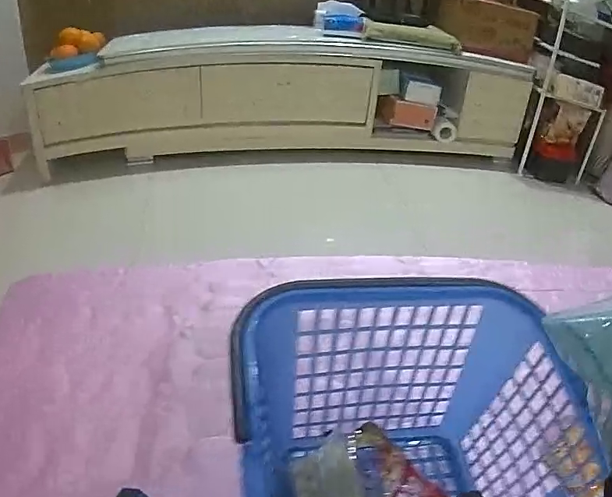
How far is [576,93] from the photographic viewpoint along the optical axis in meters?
1.481

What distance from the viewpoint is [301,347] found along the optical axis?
0.263 meters

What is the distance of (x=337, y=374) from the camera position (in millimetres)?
280

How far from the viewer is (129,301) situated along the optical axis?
0.415 meters

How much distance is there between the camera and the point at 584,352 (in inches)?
4.69

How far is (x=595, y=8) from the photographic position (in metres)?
1.306

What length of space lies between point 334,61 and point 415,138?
40.1 centimetres

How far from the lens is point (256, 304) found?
24.0 cm

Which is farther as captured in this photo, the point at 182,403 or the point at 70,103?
the point at 70,103

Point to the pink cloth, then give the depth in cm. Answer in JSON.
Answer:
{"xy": [104, 406], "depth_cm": 32.2}

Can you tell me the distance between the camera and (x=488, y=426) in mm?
274

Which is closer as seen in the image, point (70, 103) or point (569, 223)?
point (70, 103)

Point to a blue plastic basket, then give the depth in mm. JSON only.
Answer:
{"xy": [368, 303], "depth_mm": 254}

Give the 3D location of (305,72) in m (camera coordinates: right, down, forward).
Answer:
(-0.001, -0.559, 1.436)

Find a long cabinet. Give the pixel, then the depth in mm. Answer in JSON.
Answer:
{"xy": [274, 93], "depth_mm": 1463}

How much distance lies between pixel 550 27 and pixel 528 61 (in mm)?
167

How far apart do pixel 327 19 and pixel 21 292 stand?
132.6 cm

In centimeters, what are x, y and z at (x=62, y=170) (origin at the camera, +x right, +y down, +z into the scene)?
(-84.6, -31.6, 153.2)

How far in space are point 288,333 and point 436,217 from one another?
3.967 ft

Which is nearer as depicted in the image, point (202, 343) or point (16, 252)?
point (202, 343)
